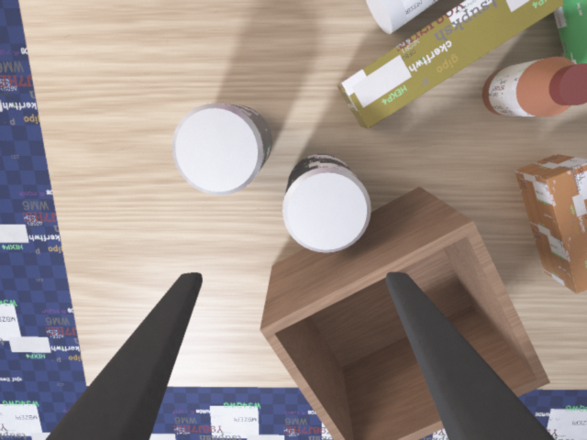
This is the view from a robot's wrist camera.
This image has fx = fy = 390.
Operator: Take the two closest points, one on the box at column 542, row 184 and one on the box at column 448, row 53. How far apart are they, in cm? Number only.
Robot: 12.9
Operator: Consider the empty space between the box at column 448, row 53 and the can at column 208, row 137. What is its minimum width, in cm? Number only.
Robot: 8.1
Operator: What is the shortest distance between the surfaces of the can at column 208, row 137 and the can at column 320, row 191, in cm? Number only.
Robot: 2.8
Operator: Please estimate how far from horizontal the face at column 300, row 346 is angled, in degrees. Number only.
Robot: 90
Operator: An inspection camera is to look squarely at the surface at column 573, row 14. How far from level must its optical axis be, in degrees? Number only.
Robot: 22
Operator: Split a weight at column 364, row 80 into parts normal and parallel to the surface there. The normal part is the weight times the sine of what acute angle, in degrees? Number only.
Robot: 90
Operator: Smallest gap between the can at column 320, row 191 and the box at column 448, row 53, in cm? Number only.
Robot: 3.9
